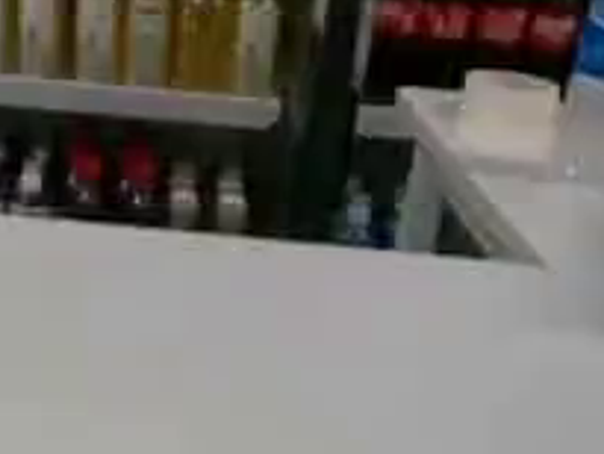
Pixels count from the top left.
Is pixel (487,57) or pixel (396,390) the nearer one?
Pixel (396,390)
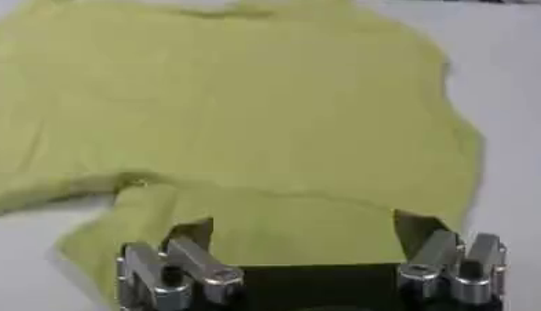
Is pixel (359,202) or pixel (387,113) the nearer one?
Pixel (359,202)
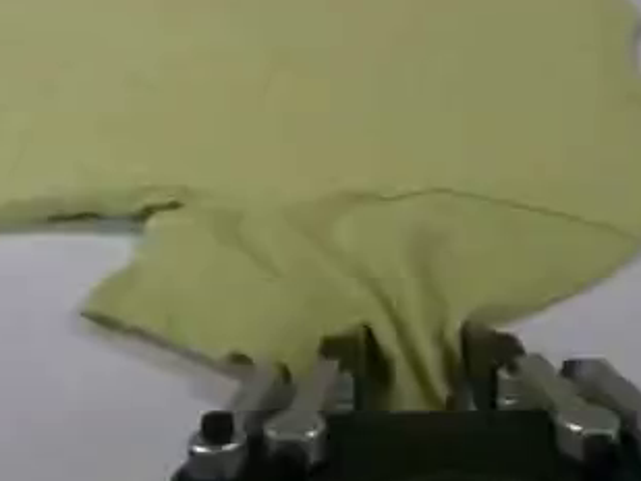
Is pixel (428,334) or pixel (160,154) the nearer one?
Pixel (428,334)
